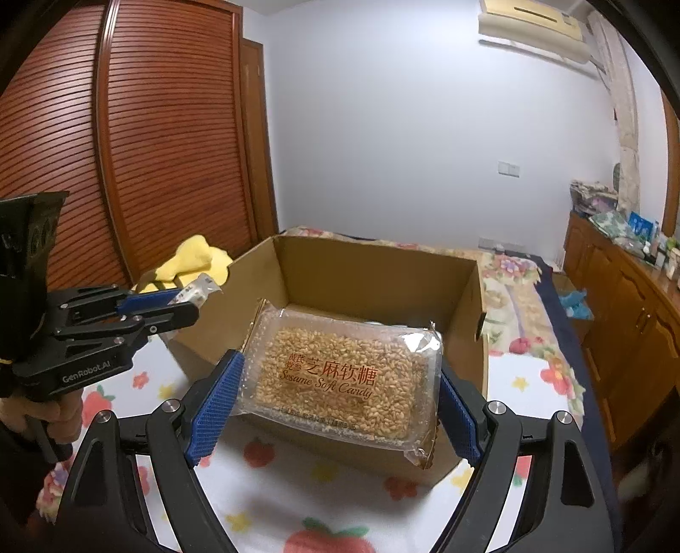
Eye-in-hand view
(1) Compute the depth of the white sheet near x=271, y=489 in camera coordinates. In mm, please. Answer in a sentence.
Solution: The white sheet near x=271, y=489 sits 189 mm from the camera.
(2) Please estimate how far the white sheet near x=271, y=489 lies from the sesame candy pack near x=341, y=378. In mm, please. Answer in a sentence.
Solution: distance from the white sheet near x=271, y=489 to the sesame candy pack near x=341, y=378 is roughly 198 mm
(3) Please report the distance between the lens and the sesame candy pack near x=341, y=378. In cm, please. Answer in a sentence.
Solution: The depth of the sesame candy pack near x=341, y=378 is 9.7 cm.
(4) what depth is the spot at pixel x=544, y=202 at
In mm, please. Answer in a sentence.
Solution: Relative to the camera, the spot at pixel x=544, y=202 sits at a depth of 1423 mm.
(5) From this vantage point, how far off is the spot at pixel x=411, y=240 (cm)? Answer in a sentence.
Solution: In camera coordinates, the spot at pixel x=411, y=240 has a depth of 205.5 cm.
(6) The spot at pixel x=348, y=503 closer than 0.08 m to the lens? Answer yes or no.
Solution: no
